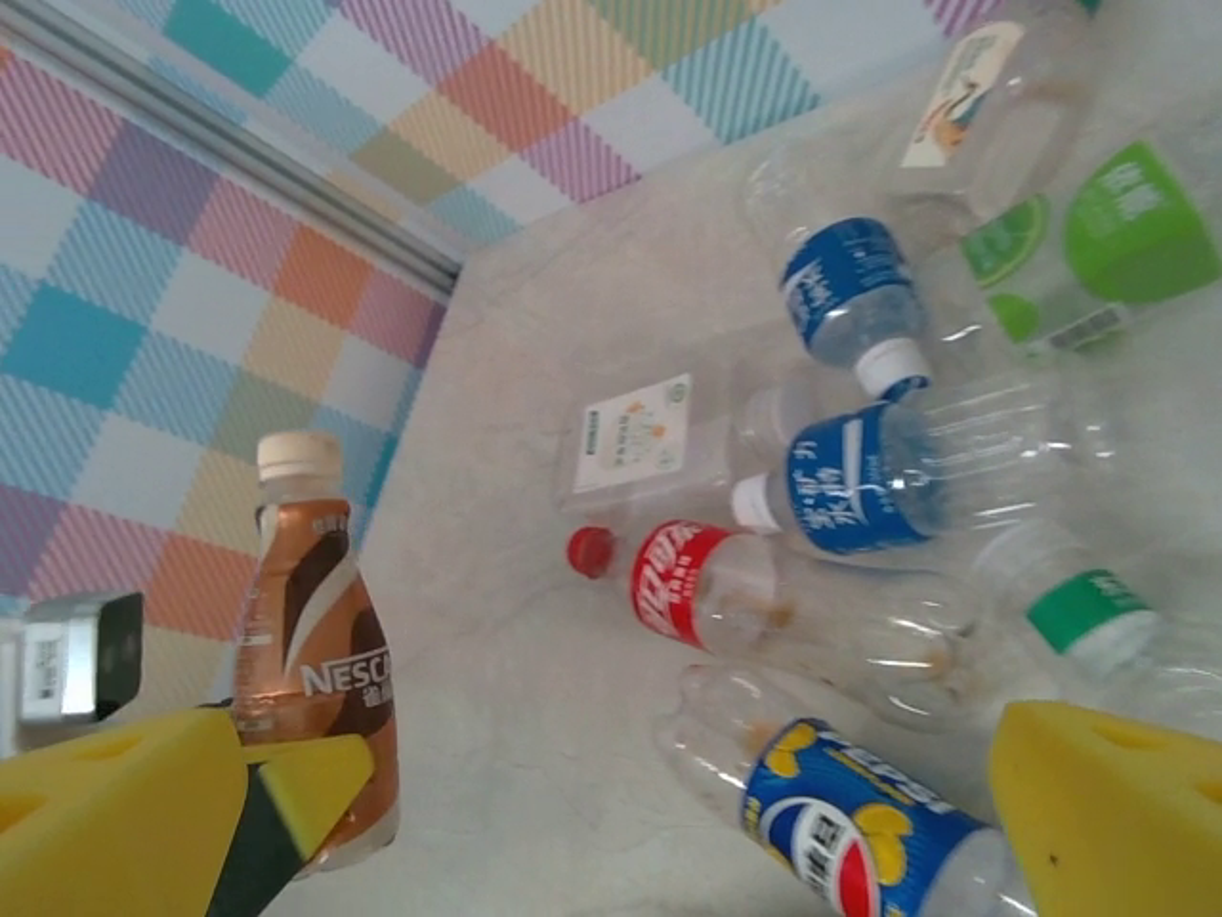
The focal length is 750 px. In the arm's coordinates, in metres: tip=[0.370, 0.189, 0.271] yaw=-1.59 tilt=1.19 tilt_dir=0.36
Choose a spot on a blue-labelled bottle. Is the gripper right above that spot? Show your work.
Blue-labelled bottle: at (860, 316)
Going straight down, the gripper lands at: (1138, 871)
Offset right in the image ≈ -0.023 m
Offset up in the image ≈ 0.234 m
Image right, in the arm's axes = (cos(yaw), sin(yaw)) = (cos(-1.59), sin(-1.59)) = (-0.019, -1.000)
Image up, in the arm's axes = (-sin(yaw), cos(yaw)) = (1.000, -0.019)
Move = offset right * image right + offset up * image up = -0.023 * (-0.019, -1.000) + 0.234 * (1.000, -0.019) = (0.234, 0.019) m
Goal = tip + move = (0.370, 0.189) + (0.234, 0.019) = (0.604, 0.208) m
Distance to move = sqrt(0.234^2 + 0.019^2) = 0.235 m
Lined up (within 0.02 m)? 0.235 >= 0.02, so no
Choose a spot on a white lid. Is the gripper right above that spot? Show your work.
White lid: at (892, 362)
Going straight down, the gripper lands at: (1138, 871)
Offset right in the image ≈ -0.018 m
Offset up in the image ≈ 0.209 m
Image right, in the arm's axes = (cos(yaw), sin(yaw)) = (cos(-1.59), sin(-1.59)) = (-0.019, -1.000)
Image up, in the arm's axes = (-sin(yaw), cos(yaw)) = (1.000, -0.019)
Move = offset right * image right + offset up * image up = -0.018 * (-0.019, -1.000) + 0.209 * (1.000, -0.019) = (0.209, 0.014) m
Goal = tip + move = (0.370, 0.189) + (0.209, 0.014) = (0.579, 0.203) m
Distance to move = sqrt(0.209^2 + 0.014^2) = 0.209 m
Lined up (within 0.02 m)? 0.209 >= 0.02, so no
